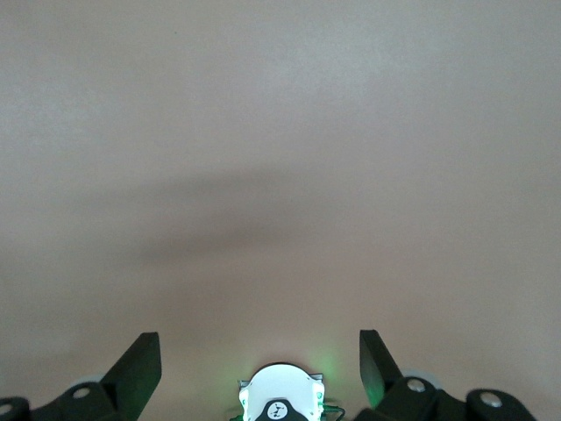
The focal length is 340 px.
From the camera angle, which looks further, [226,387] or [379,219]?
[226,387]

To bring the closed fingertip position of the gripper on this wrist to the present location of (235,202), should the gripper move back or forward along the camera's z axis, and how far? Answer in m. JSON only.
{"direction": "forward", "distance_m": 0.476}

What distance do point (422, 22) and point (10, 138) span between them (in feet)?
2.428

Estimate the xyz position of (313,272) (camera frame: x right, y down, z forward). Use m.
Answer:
(0.061, 0.121, 0.682)

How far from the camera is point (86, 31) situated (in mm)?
554

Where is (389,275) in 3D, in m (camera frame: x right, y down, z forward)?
(0.215, 0.129, 0.681)

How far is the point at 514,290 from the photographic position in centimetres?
68.7

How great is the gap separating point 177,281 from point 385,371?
631 mm

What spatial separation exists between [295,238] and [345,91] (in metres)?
0.281

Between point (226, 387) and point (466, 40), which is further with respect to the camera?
point (226, 387)

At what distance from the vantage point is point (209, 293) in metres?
0.696

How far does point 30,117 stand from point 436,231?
2.537ft

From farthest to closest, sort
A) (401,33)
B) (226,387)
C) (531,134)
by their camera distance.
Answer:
(226,387), (531,134), (401,33)

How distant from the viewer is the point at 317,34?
55.3 centimetres

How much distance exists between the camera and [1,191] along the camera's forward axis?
637 mm

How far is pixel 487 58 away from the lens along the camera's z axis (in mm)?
560

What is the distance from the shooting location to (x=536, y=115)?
0.586 m

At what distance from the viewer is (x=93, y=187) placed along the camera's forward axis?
0.633m

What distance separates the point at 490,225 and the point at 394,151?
9.53 inches

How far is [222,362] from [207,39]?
0.647 metres

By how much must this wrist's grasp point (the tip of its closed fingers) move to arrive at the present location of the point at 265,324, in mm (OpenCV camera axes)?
(-26, 178, 553)

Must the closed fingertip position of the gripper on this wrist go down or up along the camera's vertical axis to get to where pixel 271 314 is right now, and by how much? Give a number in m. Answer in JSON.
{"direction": "down", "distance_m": 0.155}

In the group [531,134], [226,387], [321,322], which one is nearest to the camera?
[531,134]

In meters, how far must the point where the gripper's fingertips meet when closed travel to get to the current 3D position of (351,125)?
0.499

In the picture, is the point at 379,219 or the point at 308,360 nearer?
the point at 379,219

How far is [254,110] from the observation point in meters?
0.591

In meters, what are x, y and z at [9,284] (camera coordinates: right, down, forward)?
(-0.562, 0.149, 0.690)
